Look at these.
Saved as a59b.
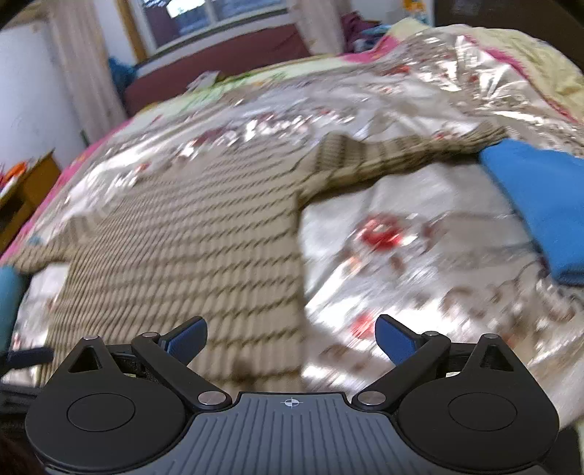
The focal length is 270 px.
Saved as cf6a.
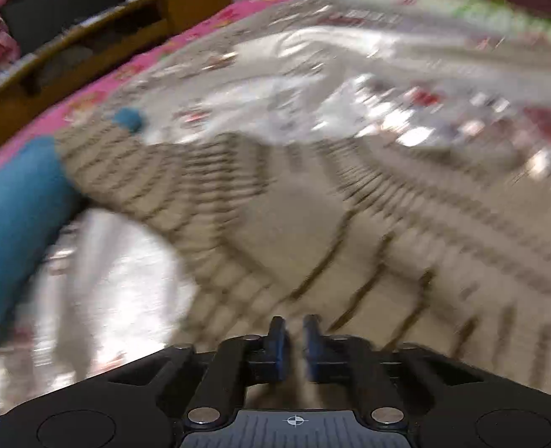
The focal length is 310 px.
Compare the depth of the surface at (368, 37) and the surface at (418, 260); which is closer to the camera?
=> The surface at (418, 260)
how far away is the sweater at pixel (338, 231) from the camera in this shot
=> About 7.4in
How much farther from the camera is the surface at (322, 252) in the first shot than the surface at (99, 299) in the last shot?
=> 2.0in
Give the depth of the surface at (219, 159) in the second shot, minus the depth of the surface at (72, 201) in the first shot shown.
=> -11.9in
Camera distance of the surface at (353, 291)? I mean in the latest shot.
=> About 6.4in
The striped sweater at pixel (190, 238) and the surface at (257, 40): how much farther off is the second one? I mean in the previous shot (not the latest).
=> About 51.6in
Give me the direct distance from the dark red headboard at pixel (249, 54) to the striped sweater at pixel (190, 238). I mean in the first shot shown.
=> About 79.6in
